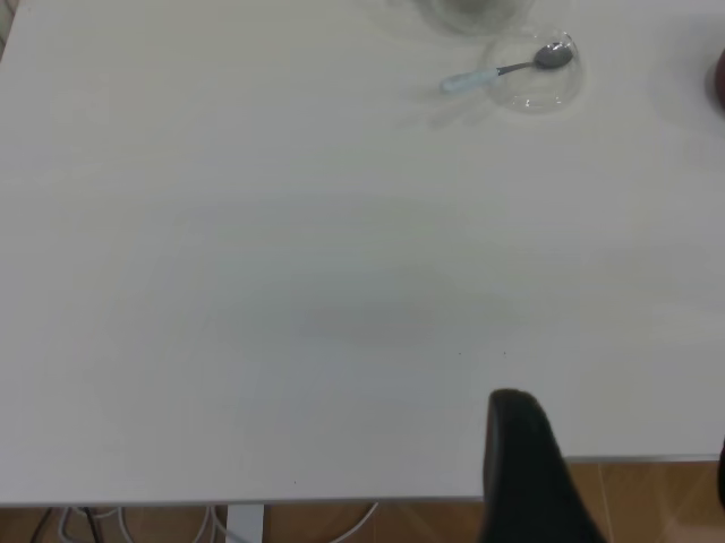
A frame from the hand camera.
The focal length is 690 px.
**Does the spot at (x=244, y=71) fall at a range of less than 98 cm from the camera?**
Yes

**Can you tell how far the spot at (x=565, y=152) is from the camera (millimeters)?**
About 567 mm

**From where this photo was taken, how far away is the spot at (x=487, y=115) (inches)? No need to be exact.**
About 23 in

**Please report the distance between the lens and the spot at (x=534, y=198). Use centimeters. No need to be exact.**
About 55 cm

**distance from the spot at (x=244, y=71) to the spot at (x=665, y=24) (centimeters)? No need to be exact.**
About 38 cm

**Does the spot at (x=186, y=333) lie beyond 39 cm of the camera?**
Yes

